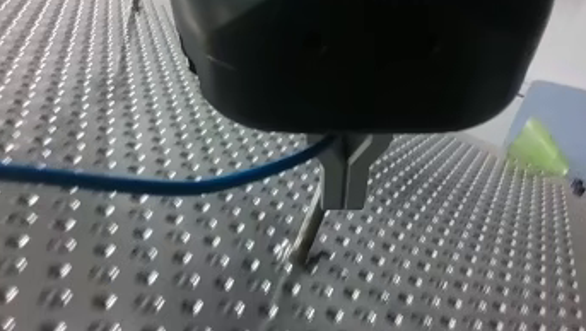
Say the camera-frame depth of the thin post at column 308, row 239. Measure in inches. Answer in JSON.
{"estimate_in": 9.1}
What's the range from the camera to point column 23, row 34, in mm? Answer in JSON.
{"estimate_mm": 387}
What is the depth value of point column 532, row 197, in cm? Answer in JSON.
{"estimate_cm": 46.6}
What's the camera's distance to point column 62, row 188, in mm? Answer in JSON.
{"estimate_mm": 218}
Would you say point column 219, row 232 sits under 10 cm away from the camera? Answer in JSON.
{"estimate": false}
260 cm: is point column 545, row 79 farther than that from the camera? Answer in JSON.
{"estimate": false}
